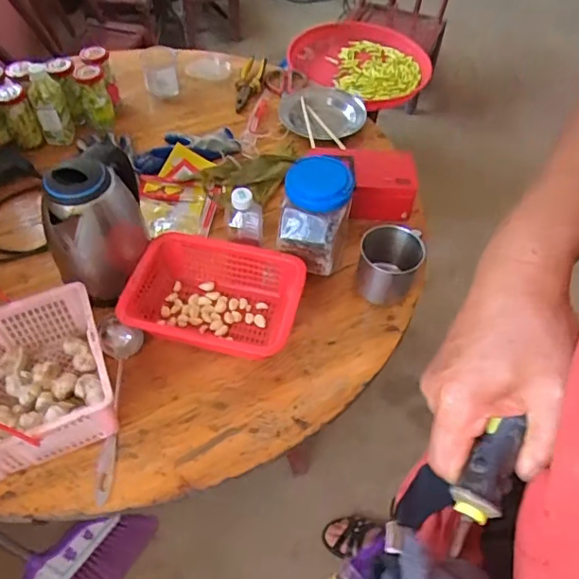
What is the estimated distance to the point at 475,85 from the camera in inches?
75.58

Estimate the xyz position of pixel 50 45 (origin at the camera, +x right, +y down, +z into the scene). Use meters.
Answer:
(-0.775, -0.790, 1.706)

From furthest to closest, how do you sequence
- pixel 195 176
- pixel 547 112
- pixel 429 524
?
pixel 547 112 → pixel 195 176 → pixel 429 524

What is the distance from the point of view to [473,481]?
281 millimetres

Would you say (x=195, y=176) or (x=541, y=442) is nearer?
(x=541, y=442)

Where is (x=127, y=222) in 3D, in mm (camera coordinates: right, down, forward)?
(-248, -102, 803)

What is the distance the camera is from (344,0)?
94.93 inches

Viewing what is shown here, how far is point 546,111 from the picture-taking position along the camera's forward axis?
198.8 cm

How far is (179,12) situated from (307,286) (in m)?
1.684

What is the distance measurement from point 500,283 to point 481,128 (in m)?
1.921

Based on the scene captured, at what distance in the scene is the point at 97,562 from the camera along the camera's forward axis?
1151 millimetres

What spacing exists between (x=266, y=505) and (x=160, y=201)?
0.794 meters

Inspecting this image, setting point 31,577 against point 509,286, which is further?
point 31,577

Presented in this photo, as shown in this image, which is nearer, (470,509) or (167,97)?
(470,509)

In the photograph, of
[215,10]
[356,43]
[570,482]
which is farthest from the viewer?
[215,10]

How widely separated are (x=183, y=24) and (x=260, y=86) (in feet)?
3.974

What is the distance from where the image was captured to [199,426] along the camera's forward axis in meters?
0.742

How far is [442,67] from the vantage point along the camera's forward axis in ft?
6.075

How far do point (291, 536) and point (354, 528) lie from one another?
17.2 cm

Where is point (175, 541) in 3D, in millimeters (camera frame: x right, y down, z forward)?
(-261, 577, 1203)

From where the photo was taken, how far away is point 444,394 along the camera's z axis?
0.932 ft

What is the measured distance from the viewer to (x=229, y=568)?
48.06 inches

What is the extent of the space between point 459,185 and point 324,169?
4.514 feet
